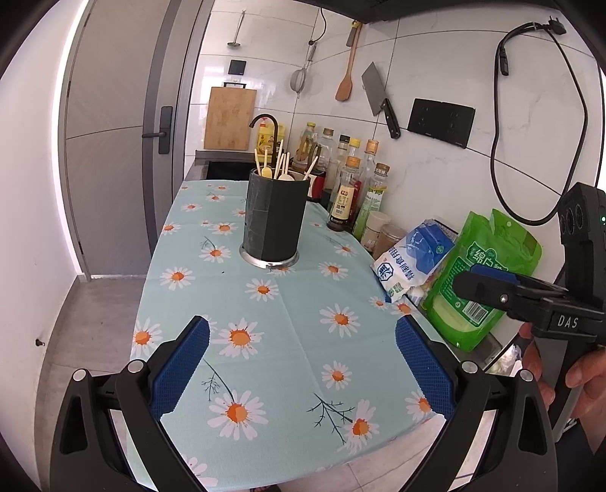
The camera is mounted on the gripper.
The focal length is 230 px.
Point to the worktop. If it isn't there, say 'unknown'.
(288, 314)
Locate the black utensil holder with one point. If it isn't there, say 'unknown'.
(273, 223)
Say which is nearer to the lens: the spot at pixel (121, 178) or the spot at pixel (289, 447).
The spot at pixel (289, 447).
Estimate the real-world distance between the spot at pixel (422, 147) and the blue-and-white bag near (411, 261). If it isn't there, say 'unknown'.
~26.2 centimetres.
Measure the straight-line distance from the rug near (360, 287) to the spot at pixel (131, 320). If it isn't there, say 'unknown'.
unknown
In terms of depth, which comes first from the camera: the spot at pixel (181, 81) or the spot at pixel (133, 271)?
The spot at pixel (181, 81).
At which pixel can you see the green bag, and how far away, in cm? If it isn't there, say 'unknown'.
(453, 307), 33.7 centimetres
